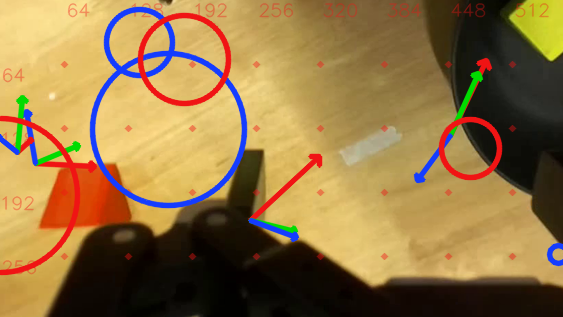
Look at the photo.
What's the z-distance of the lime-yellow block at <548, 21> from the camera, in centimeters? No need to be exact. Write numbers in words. Twenty-six centimetres
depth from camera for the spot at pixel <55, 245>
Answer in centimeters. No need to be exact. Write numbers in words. Thirty-nine centimetres
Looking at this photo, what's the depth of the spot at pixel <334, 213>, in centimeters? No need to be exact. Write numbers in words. Thirty-five centimetres
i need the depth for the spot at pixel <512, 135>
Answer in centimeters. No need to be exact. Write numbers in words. Twenty-eight centimetres
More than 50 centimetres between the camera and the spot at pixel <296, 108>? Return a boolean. False
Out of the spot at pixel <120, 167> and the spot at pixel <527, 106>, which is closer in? The spot at pixel <527, 106>
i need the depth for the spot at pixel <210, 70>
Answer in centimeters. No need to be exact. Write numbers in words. Thirty-one centimetres
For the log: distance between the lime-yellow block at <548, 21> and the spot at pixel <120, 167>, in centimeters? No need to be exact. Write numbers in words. Twenty-eight centimetres
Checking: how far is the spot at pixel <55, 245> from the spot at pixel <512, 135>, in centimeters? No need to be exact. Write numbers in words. Thirty-three centimetres
